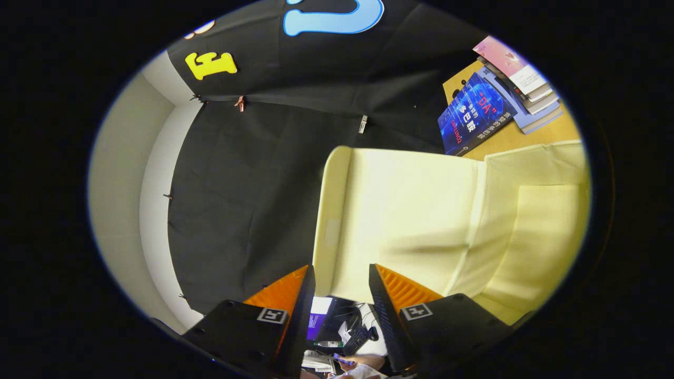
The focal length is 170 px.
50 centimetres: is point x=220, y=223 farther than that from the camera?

Yep.

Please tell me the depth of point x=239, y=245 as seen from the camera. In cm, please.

Roughly 71 centimetres.

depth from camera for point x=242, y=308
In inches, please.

Roughly 3 inches.

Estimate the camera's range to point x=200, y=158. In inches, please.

Roughly 30 inches.

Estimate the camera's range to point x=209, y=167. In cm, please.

Roughly 75 centimetres.

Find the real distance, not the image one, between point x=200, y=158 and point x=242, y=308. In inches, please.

Roughly 43 inches.

